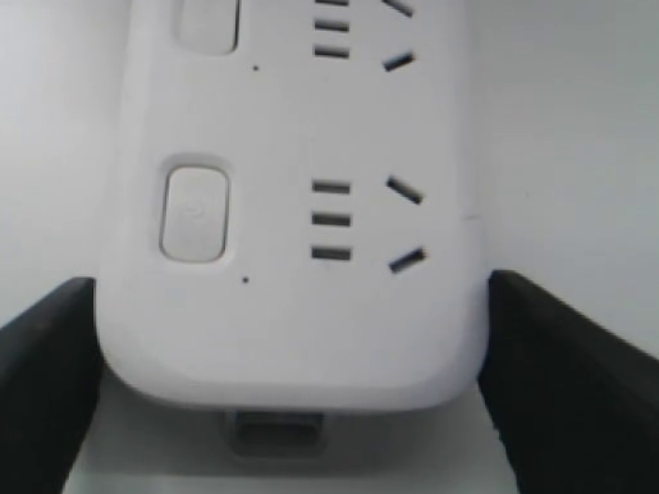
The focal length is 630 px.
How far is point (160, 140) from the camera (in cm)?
11.7
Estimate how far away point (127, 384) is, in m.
0.104
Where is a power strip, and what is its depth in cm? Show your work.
Pixel: (292, 256)
Opposite edges: (119, 155), (467, 155)
Size in pixels = 467 - 119 = 348 px
Actual size ≈ 6.8 cm
Distance from the camera = focal length * actual size / size in pixels = 630 * 6.8 / 348 = 12.3 cm
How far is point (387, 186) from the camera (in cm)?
12.0
